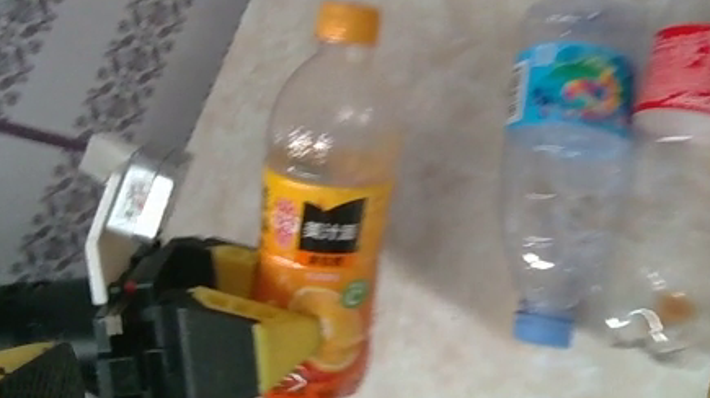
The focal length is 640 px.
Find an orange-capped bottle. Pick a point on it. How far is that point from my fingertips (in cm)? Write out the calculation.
Where the fingertips would meet: at (396, 374), depth ≈ 9.3 cm
Orange-capped bottle: at (332, 159), depth ≈ 29.8 cm
Forward = object depth - fingertip depth = 29.8 - 9.3 = 20.5 cm
Right of the fingertips ≈ -2.8 cm
Down from the fingertips ≈ -2.3 cm
Distance = √(forward² + right² + down²) = √(20.5² + (-2.8)² + (-2.3)²) = 20.8 cm
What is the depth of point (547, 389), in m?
0.370
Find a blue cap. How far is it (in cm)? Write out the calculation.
Position in the image: (545, 330)
Edge pixels: (515, 326), (572, 333)
Apparent span = √((572 - 515)² + (333 - 326)²) = 57 px
True span ≈ 3.0 cm
Distance from the camera = focal length · true span / apparent span = 640 · 3.0 / 57 = 33.7 cm
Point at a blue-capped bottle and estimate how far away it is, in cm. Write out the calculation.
Position in the image: (567, 141)
Edge pixels: (504, 160), (628, 175)
Apparent span = √((628 - 504)² + (175 - 160)²) = 125 px
True span ≈ 6.9 cm
Distance from the camera = focal length · true span / apparent span = 640 · 6.9 / 125 = 35.3 cm
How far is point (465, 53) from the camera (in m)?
0.497
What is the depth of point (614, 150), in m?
0.344
